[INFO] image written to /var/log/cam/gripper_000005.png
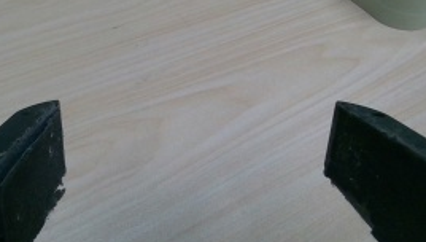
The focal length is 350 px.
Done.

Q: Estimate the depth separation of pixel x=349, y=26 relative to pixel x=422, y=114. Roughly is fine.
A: 4 centimeters
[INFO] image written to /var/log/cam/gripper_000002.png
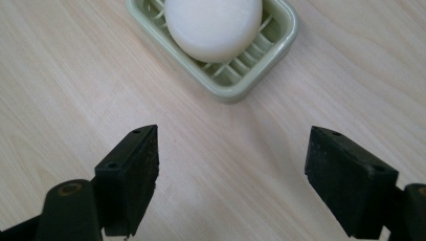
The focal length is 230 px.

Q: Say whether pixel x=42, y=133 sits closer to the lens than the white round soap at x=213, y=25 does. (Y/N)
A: N
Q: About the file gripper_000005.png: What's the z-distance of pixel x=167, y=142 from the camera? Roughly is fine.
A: 19 centimeters
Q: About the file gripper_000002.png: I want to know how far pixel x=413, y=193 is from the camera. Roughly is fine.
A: 6 centimeters
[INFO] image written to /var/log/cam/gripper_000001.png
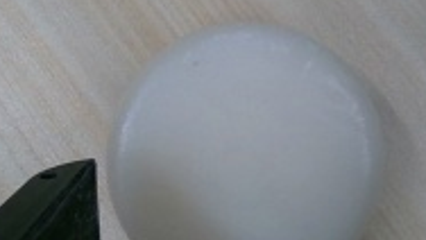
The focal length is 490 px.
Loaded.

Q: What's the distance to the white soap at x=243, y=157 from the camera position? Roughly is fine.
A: 11 centimeters
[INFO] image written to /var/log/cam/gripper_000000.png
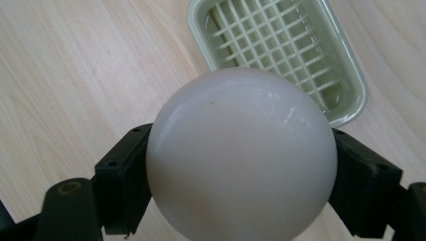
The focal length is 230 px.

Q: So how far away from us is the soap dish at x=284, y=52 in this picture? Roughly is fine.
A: 16 centimeters
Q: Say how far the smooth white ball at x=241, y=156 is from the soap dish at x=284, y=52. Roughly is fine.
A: 12 centimeters
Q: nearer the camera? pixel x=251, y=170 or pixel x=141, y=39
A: pixel x=251, y=170
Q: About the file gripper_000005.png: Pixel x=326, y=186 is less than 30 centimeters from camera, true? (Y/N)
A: Y
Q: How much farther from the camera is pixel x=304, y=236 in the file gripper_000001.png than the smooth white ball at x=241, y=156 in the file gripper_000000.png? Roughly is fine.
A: 3 centimeters
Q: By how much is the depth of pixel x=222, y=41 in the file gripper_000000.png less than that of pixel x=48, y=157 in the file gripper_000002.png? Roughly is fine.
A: 4 centimeters
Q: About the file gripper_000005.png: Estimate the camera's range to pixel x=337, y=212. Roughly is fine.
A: 17 centimeters
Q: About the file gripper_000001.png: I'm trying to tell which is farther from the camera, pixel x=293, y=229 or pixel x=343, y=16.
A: pixel x=343, y=16
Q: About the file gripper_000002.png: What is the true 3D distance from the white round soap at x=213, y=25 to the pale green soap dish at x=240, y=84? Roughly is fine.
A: 4 centimeters
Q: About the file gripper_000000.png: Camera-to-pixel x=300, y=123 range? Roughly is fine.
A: 7 centimeters
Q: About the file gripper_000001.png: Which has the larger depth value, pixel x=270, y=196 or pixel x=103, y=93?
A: pixel x=103, y=93
